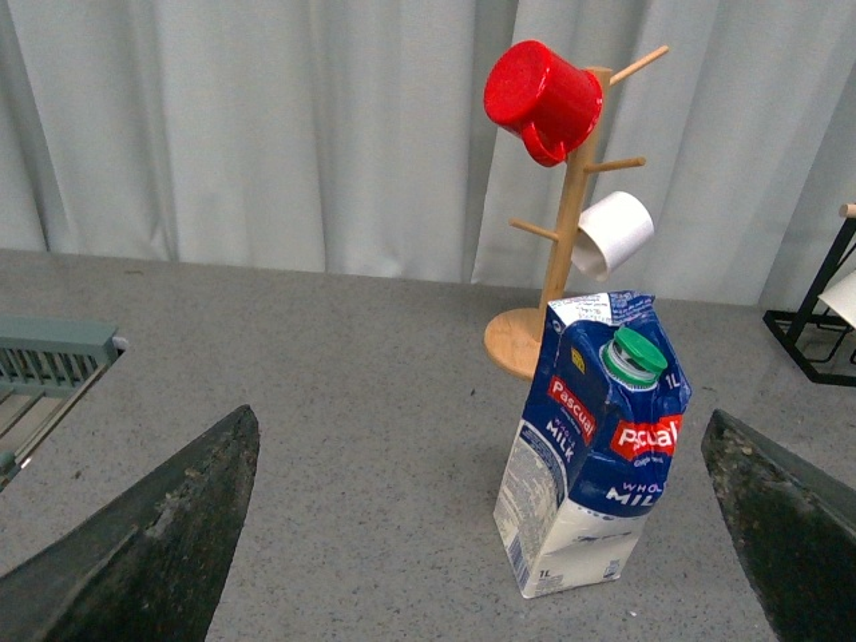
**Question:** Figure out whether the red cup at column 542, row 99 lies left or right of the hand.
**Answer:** right

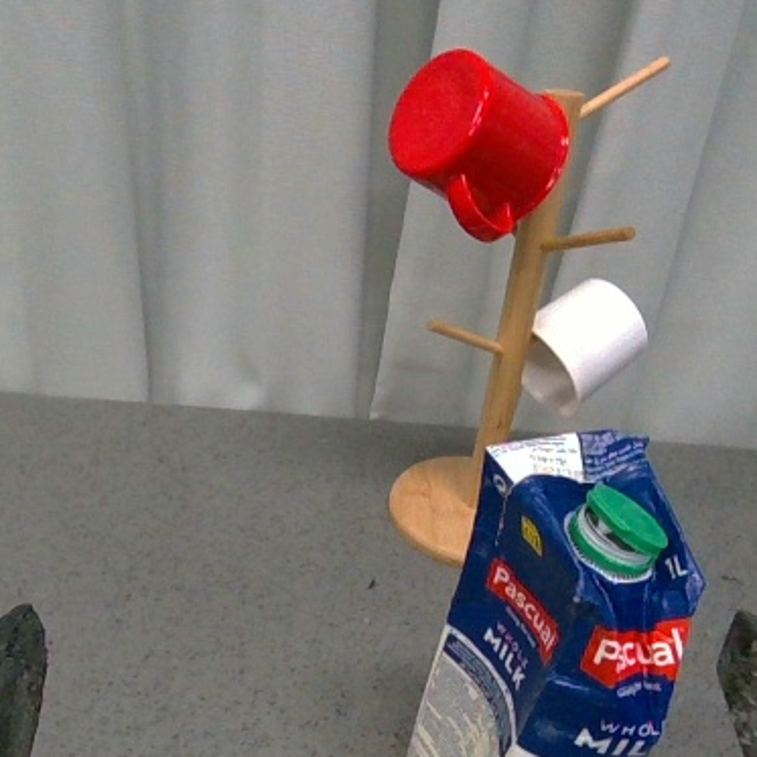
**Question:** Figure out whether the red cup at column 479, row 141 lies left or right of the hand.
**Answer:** right

